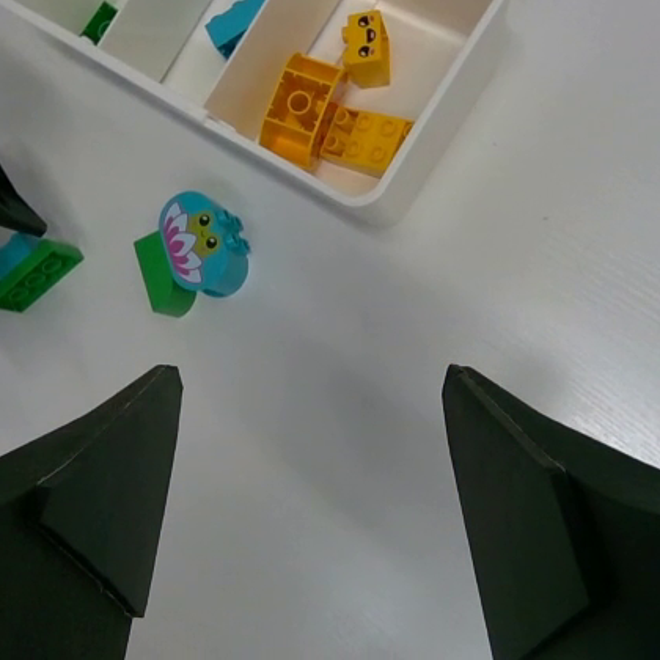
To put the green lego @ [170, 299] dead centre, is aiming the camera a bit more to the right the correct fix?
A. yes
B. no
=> B
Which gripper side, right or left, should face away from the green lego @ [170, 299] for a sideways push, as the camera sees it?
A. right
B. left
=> A
